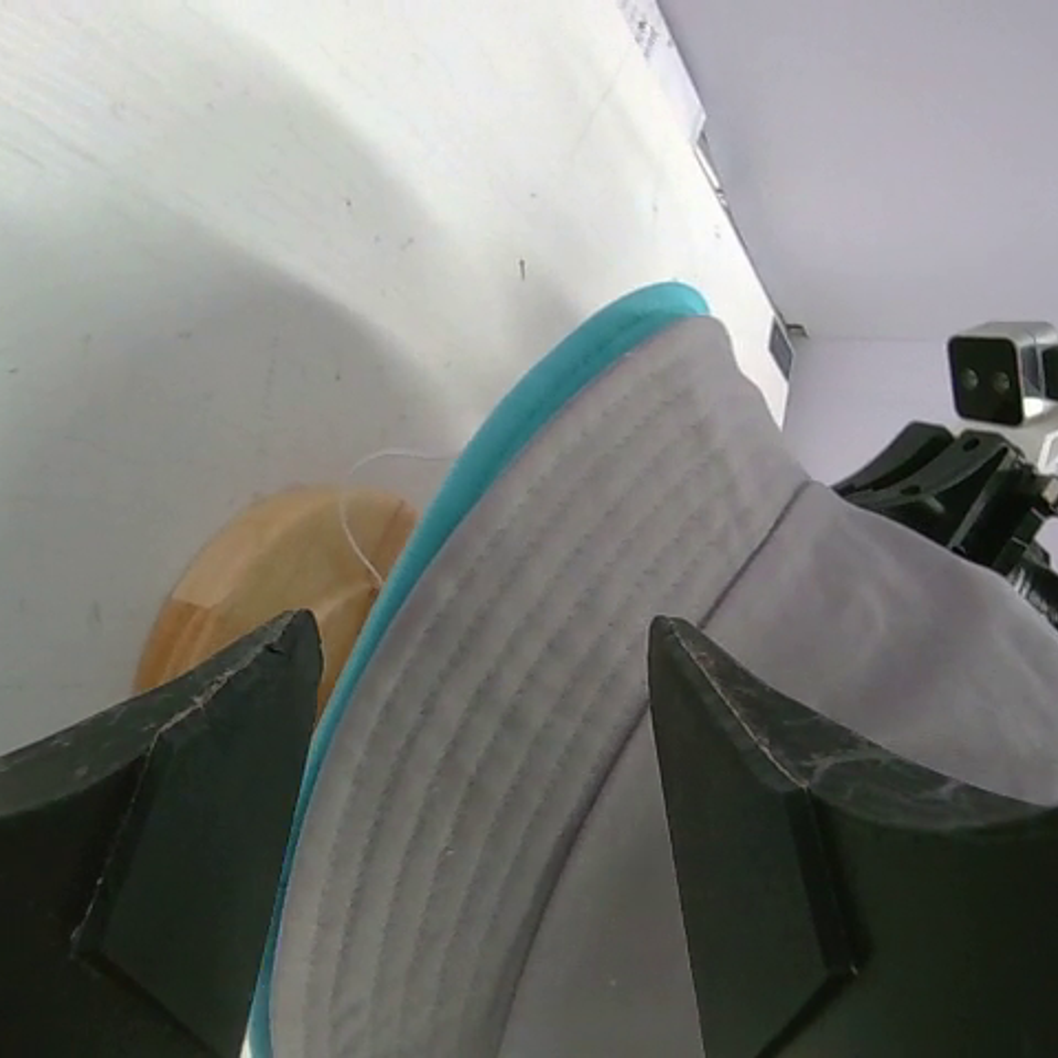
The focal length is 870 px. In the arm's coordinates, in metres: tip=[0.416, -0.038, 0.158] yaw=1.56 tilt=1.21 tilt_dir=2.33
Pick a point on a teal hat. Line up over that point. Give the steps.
Teal hat: pixel (488, 463)
Spot straight below the gripper: (4, 557)
Error right in the image ≈ 0.030 m
Error up in the image ≈ 0.026 m
Image right, in the arm's axes = (cos(yaw), sin(yaw)) = (cos(1.56), sin(1.56)) = (0.011, 1.000)
Image up, in the arm's axes = (-sin(yaw), cos(yaw)) = (-1.000, 0.011)
Move = error right × image right + error up × image up = 0.030 × (0.011, 1.000) + 0.026 × (-1.000, 0.011) = (-0.026, 0.030) m
Target = tip + move = (0.416, -0.038) + (-0.026, 0.030) = (0.390, -0.008) m
Length of the move = √((-0.026)² + 0.030²) = 0.040 m
Lined up before the move (within 0.02 m)? 0.040 ≥ 0.02, so no
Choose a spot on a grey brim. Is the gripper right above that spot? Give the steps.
Grey brim: pixel (552, 730)
Spot straight below the gripper: (4, 557)
Error right in the image ≈ 0.029 m
Error up in the image ≈ -0.028 m
Image right, in the arm's axes = (cos(yaw), sin(yaw)) = (cos(1.56), sin(1.56)) = (0.011, 1.000)
Image up, in the arm's axes = (-sin(yaw), cos(yaw)) = (-1.000, 0.011)
Move = error right × image right + error up × image up = 0.029 × (0.011, 1.000) + (-0.028) × (-1.000, 0.011) = (0.028, 0.029) m
Target = tip + move = (0.416, -0.038) + (0.028, 0.029) = (0.444, -0.009) m
Length of the move = √(0.028² + 0.029²) = 0.040 m
Lined up (within 0.02 m)? 0.040 ≥ 0.02, so no
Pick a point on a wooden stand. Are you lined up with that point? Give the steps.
Wooden stand: pixel (245, 583)
Spot straight below the gripper: (4, 557)
Error right in the image ≈ 0.060 m
Error up in the image ≈ -0.016 m
Image right, in the arm's axes = (cos(yaw), sin(yaw)) = (cos(1.56), sin(1.56)) = (0.011, 1.000)
Image up, in the arm's axes = (-sin(yaw), cos(yaw)) = (-1.000, 0.011)
Move = error right × image right + error up × image up = 0.060 × (0.011, 1.000) + (-0.016) × (-1.000, 0.011) = (0.017, 0.060) m
Target = tip + move = (0.416, -0.038) + (0.017, 0.060) = (0.433, 0.022) m
Length of the move = √(0.017² + 0.060²) = 0.062 m
Lined up (within 0.02 m)? 0.062 ≥ 0.02, so no
